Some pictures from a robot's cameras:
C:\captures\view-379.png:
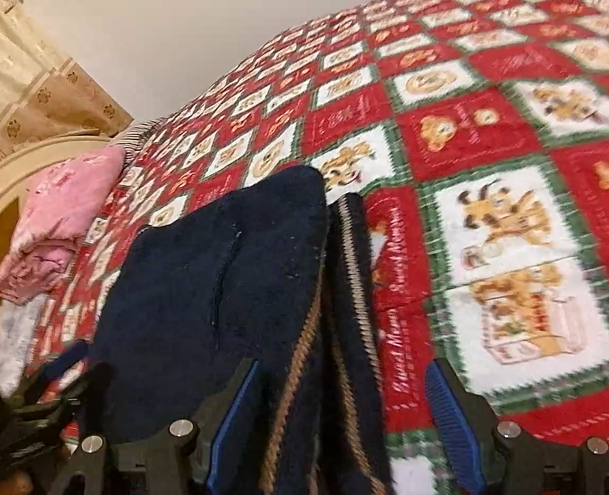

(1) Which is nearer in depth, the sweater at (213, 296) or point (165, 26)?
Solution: sweater at (213, 296)
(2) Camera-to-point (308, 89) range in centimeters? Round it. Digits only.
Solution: 44
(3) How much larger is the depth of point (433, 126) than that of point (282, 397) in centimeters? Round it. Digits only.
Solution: 11
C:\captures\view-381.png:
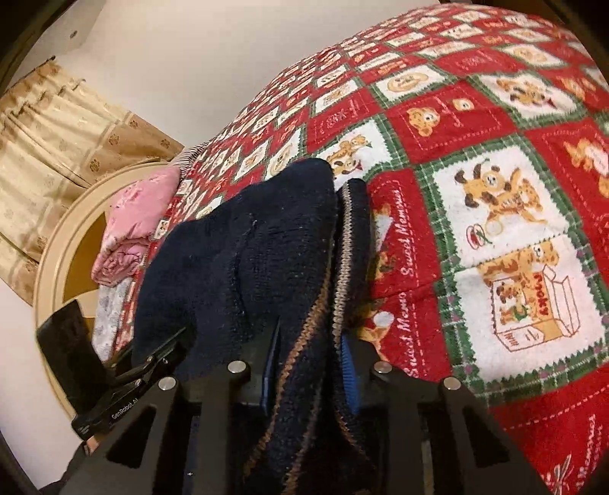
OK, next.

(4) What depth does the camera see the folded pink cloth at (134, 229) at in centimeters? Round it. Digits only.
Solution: 71
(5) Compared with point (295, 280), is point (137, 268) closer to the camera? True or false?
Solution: false
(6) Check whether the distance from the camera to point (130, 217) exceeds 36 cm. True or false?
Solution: true
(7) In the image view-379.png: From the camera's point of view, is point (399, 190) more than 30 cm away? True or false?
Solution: false
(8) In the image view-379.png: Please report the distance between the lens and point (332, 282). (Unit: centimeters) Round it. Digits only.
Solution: 17
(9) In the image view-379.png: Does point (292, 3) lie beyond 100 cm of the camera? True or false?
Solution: true
